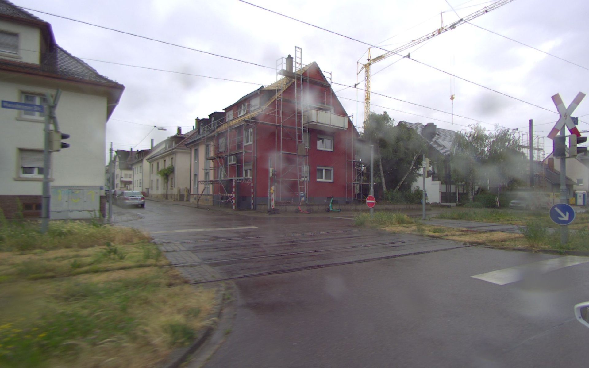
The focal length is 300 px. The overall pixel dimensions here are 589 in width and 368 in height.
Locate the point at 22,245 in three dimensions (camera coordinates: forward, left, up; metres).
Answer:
(7.73, 7.02, -1.46)

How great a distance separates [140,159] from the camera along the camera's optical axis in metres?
60.6

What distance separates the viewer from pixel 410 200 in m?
29.4

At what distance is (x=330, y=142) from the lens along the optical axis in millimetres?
27864

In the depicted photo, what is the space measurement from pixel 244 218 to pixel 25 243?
662 inches

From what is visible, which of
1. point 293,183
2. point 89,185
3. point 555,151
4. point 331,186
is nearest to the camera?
point 89,185

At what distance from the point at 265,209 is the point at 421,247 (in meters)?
13.6

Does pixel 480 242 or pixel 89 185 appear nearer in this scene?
pixel 480 242

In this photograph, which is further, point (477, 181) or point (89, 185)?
point (477, 181)

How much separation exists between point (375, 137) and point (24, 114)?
84.3ft

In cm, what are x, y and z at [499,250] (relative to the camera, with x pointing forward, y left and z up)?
(927, -621, -188)

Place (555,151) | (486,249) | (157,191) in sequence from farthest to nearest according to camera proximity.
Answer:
(555,151) → (157,191) → (486,249)

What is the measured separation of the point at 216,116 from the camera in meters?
31.4

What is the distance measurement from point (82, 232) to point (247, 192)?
618 inches

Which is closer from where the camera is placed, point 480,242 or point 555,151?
point 480,242

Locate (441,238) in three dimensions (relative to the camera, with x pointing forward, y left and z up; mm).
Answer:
(9549, -4569, -1598)

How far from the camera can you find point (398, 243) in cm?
845

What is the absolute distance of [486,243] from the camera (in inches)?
344

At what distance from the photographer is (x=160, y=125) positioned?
1086 inches

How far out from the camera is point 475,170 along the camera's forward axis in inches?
1343

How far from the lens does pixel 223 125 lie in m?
25.1

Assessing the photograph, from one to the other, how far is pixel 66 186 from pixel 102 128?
341cm

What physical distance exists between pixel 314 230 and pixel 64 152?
1376 cm
